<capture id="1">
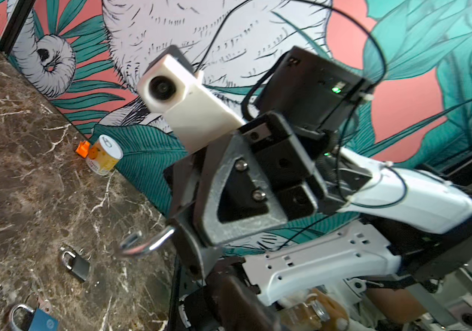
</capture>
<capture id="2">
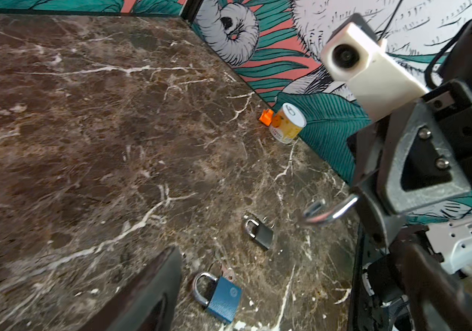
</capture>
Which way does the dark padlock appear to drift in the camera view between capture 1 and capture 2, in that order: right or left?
Right.

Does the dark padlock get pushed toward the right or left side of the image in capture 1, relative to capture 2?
Left.

